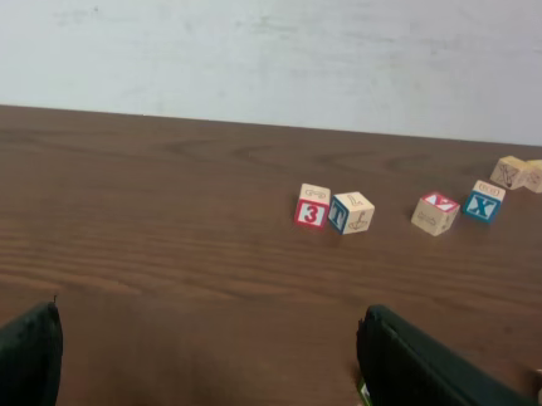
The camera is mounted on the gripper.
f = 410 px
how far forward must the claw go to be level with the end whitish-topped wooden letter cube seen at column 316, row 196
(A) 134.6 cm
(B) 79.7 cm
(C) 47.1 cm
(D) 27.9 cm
(D) 27.9 cm
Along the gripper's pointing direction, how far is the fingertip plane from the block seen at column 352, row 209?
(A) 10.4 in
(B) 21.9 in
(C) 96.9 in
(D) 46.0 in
(A) 10.4 in
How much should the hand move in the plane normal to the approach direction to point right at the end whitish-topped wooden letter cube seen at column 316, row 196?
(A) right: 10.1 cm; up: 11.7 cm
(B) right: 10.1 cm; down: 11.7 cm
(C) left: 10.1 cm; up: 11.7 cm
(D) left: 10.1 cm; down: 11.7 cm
(B) right: 10.1 cm; down: 11.7 cm
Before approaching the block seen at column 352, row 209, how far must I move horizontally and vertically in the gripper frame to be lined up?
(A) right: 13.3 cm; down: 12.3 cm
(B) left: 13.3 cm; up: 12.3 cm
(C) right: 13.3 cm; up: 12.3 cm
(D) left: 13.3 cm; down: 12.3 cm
(A) right: 13.3 cm; down: 12.3 cm
